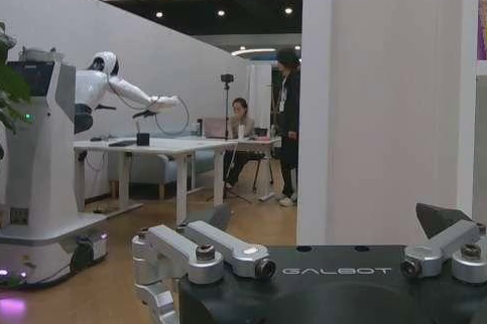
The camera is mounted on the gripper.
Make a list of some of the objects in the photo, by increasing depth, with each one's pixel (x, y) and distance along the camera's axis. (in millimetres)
white table: [180, 149]; 3026 mm
grey sofa: [159, 170]; 4100 mm
laptop: [213, 128]; 4549 mm
white table: [267, 192]; 4907 mm

